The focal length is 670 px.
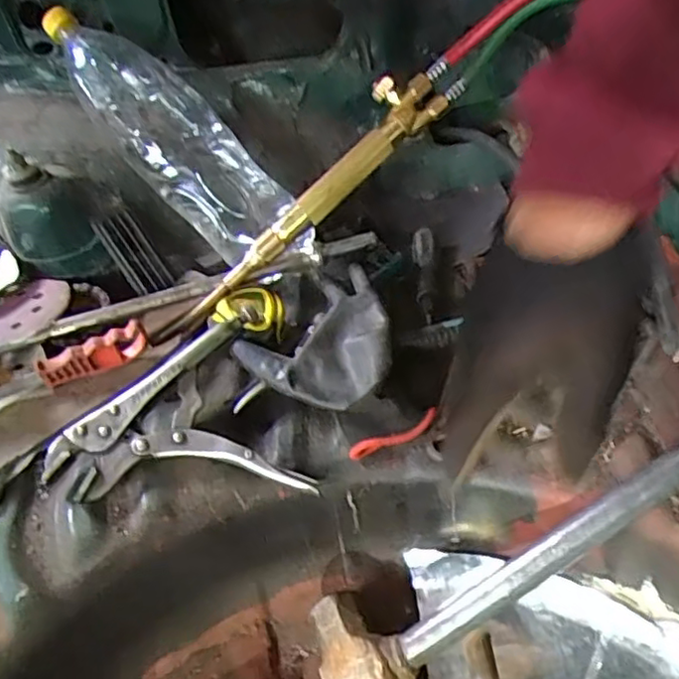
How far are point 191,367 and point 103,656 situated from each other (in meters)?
0.231

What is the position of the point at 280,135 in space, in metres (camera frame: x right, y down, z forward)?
(-0.069, -0.238, 0.777)

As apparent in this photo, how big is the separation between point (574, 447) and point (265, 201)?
0.449 metres

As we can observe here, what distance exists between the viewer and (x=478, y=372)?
334mm

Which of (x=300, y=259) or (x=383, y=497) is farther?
(x=300, y=259)

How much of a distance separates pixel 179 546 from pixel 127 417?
0.368 ft

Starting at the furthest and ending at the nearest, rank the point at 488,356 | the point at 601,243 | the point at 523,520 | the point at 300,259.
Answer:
the point at 300,259
the point at 523,520
the point at 488,356
the point at 601,243

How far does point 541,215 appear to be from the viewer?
1.018ft

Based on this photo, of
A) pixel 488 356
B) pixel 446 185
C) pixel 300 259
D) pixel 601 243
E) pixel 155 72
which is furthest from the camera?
pixel 446 185

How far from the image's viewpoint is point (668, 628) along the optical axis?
0.509 metres

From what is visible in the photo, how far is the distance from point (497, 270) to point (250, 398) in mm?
289

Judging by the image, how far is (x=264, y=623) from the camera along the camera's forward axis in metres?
0.572

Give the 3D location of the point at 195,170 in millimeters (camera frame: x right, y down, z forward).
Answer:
(-147, -173, 679)

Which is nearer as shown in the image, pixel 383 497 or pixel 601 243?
pixel 601 243

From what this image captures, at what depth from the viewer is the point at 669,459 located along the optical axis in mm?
457

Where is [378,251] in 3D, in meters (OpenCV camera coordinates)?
(0.041, -0.091, 0.688)

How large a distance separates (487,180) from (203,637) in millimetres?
582

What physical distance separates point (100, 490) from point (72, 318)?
187mm

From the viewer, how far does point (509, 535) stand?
545mm

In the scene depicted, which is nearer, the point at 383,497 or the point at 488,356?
the point at 488,356

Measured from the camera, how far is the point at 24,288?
68.1 centimetres

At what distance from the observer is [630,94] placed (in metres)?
0.280

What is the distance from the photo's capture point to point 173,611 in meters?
0.538
